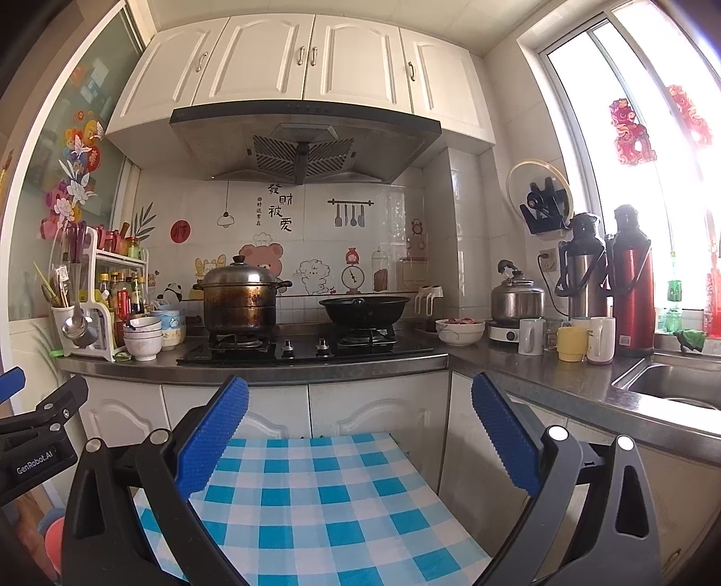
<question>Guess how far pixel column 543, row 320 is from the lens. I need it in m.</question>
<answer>About 0.662 m.</answer>
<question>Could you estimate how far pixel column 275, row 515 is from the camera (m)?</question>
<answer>Close to 0.359 m.</answer>
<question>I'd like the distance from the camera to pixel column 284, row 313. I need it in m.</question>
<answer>The camera is 1.165 m from pixel column 284, row 313.</answer>
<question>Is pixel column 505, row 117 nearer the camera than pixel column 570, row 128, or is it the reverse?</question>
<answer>Pixel column 570, row 128 is the nearer one.</answer>
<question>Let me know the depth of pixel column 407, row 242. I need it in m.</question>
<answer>It's roughly 1.307 m from the lens.</answer>
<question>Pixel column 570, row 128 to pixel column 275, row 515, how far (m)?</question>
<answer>approx 1.596 m</answer>
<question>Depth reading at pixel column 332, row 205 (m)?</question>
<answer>About 1.211 m.</answer>
